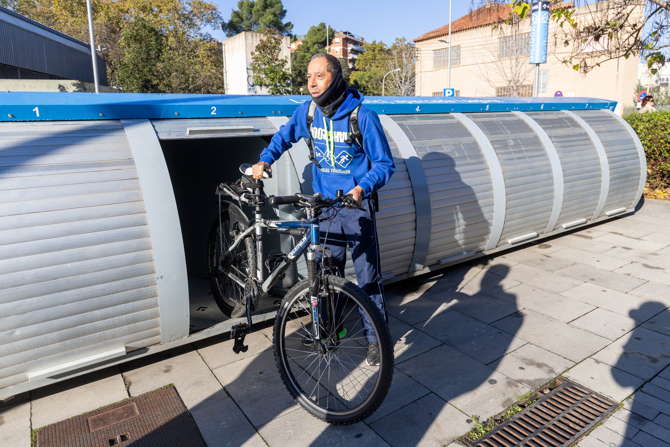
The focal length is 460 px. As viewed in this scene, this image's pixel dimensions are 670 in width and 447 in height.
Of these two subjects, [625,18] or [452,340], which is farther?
[625,18]

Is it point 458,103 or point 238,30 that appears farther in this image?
point 238,30

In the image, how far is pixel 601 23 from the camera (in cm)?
784

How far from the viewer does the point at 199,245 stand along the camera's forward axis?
543 centimetres

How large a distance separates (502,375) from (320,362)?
131 cm

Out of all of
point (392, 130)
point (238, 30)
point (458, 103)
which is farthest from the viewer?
point (238, 30)

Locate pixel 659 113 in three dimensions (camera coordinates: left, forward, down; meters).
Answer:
(-6.72, 9.62, -2.27)

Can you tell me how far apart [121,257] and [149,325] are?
1.74ft

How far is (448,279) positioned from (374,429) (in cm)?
266

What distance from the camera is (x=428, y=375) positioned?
3324mm

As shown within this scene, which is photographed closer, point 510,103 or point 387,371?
point 387,371

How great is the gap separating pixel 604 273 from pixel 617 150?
2.71m

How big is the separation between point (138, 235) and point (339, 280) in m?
1.42

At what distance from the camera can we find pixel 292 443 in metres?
2.67

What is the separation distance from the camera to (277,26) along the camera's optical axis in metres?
68.2

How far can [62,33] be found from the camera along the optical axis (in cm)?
2408

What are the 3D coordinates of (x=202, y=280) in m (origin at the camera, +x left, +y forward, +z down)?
(1.52, 5.30, 0.65)

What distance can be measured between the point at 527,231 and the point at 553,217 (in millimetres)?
543

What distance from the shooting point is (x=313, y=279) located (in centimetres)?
278

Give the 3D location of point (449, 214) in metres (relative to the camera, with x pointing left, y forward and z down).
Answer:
(-1.21, 4.91, -0.09)

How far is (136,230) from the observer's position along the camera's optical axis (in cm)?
311

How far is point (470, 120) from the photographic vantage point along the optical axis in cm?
560

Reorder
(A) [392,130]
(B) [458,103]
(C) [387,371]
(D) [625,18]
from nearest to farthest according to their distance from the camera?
(C) [387,371]
(A) [392,130]
(B) [458,103]
(D) [625,18]
